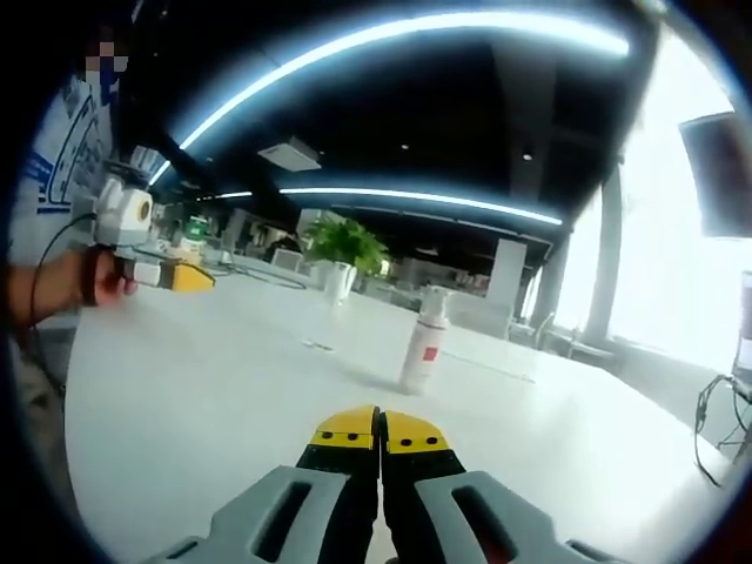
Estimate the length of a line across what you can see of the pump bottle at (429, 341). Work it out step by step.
Actual size ≈ 3.3 cm
Endpoints: (412, 336), (441, 345)
Apparent size = sqrt((441 - 412)^2 + (345 - 336)^2) = 30 px
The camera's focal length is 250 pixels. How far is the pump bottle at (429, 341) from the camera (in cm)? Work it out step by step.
Depth = focal length * actual size / apparent size = 250 * 3.3 / 30 = 27.5 cm
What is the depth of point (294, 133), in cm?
295.5
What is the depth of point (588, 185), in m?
2.248
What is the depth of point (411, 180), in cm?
373.6
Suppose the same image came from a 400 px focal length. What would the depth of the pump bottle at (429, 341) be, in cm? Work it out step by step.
Depth = focal length * actual size / apparent size = 400 * 3.3 / 30 = 44.0 cm
